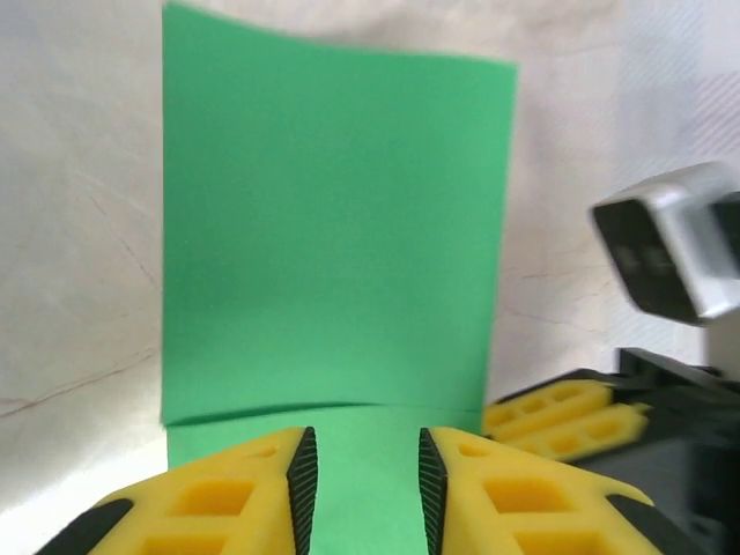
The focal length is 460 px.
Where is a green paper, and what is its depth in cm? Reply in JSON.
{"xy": [335, 176], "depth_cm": 13.4}
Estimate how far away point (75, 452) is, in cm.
9.9
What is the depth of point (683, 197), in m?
0.12
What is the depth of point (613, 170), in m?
0.25
